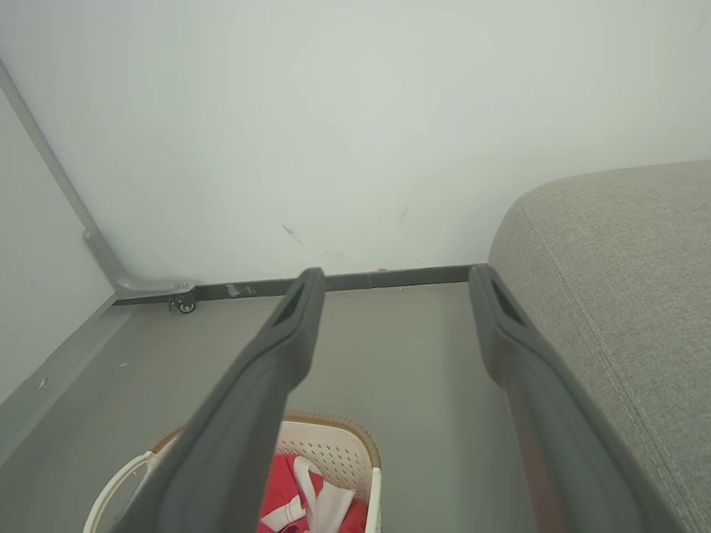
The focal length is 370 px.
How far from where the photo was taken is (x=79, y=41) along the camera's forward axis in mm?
724

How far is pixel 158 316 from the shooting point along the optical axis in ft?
3.26

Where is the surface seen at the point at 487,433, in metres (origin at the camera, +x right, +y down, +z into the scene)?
(0.213, 0.267, 0.556)

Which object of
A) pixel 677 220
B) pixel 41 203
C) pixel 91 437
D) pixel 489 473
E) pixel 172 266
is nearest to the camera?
pixel 677 220

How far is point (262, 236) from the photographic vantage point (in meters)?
0.90

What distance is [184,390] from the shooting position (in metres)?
0.76

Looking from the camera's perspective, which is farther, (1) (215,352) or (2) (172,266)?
(2) (172,266)

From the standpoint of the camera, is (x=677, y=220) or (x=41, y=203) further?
(x=41, y=203)

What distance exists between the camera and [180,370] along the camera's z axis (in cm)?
80.8

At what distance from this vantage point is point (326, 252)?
89.9 cm

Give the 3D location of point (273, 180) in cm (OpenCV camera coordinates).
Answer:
(-17.3, -18.6, 81.6)

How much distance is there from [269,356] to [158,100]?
0.85m

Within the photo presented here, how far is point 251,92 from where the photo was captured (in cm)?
72.7

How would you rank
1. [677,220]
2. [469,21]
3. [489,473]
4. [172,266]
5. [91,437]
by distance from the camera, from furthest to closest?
[172,266], [91,437], [469,21], [489,473], [677,220]

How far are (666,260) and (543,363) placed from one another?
0.29m

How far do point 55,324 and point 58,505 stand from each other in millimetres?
379

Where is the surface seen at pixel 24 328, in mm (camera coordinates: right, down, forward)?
(-660, 123, 738)

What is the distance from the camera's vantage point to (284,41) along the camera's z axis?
67.2cm

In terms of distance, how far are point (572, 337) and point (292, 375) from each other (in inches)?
10.81

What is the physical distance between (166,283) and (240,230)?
274 millimetres

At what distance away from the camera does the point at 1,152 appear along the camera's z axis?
0.76 metres

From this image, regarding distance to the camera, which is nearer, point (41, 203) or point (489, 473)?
point (489, 473)

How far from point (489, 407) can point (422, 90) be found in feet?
1.88
